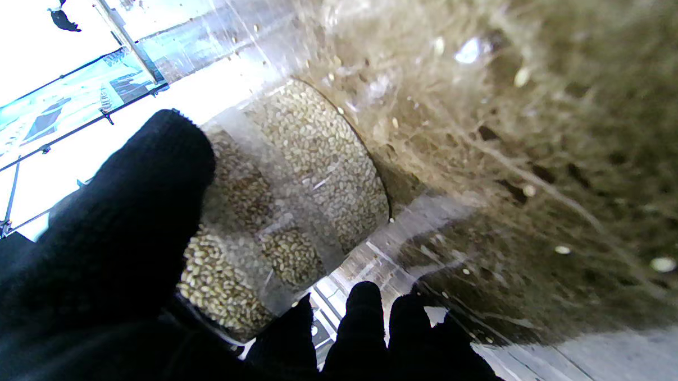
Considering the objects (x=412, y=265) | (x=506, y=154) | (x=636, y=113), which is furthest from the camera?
(x=412, y=265)

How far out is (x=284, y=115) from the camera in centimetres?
10.5

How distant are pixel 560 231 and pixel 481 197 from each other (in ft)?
0.060

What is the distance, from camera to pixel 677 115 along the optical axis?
0.039 meters

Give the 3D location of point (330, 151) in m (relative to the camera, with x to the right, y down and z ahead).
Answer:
(-0.003, -0.013, 0.105)

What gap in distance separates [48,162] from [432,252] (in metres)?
2.410

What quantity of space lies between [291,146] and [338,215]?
0.095ft

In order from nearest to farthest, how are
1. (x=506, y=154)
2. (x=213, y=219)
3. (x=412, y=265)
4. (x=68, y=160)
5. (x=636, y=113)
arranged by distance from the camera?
(x=636, y=113)
(x=506, y=154)
(x=213, y=219)
(x=412, y=265)
(x=68, y=160)

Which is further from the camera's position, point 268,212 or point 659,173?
point 268,212

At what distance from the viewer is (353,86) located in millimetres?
94

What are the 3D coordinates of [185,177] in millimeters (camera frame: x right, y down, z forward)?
(-35, -3, 69)

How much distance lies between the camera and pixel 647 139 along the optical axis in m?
0.043

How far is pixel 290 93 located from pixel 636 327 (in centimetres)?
11.3

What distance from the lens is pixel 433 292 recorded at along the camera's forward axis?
14.1cm

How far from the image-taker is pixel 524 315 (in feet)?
0.306

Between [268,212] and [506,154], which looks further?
[268,212]

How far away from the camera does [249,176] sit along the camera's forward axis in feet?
0.315

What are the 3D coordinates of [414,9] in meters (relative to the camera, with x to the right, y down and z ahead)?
(0.015, -0.037, 0.063)

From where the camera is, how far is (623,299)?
0.203 feet

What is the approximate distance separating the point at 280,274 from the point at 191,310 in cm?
2.8

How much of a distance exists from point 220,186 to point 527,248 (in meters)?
0.086

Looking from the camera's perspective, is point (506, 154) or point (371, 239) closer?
point (506, 154)

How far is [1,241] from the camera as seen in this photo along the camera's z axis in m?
1.710
